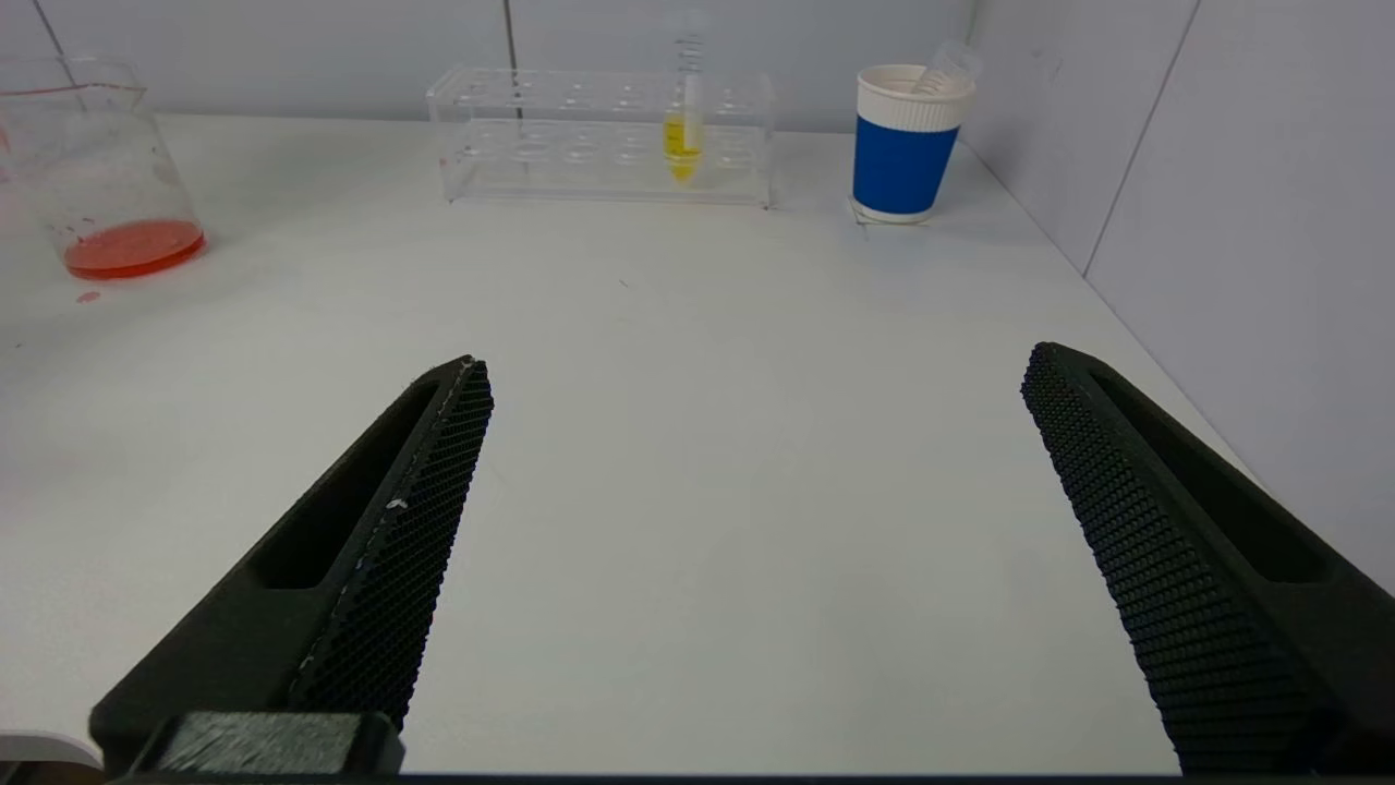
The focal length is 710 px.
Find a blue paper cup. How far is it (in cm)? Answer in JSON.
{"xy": [908, 121], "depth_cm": 45.3}
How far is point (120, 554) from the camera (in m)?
0.260
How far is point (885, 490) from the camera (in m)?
0.300
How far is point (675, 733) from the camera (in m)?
0.216
